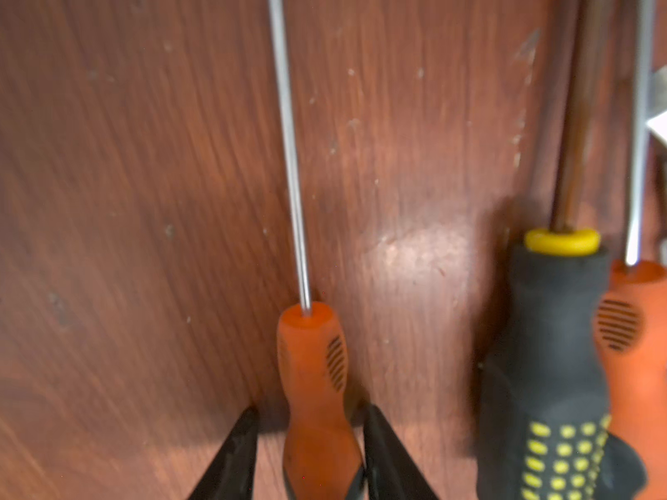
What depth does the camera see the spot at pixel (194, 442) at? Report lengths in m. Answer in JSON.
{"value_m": 0.094}
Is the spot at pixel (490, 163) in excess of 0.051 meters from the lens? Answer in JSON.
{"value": true}
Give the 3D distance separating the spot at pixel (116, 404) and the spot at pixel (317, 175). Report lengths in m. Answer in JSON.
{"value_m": 0.094}
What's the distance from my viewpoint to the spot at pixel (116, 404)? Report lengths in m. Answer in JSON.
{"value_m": 0.085}
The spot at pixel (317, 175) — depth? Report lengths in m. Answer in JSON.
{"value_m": 0.069}
